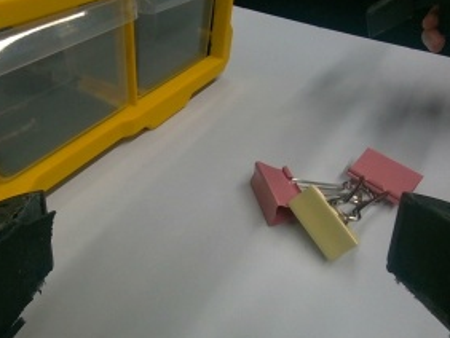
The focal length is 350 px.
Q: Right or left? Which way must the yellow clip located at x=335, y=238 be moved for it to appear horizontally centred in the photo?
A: Left.
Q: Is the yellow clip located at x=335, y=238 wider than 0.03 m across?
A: No.
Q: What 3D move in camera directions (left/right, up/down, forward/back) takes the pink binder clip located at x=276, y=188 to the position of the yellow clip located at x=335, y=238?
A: 0.027 m right; 0.027 m down; 0.027 m back.
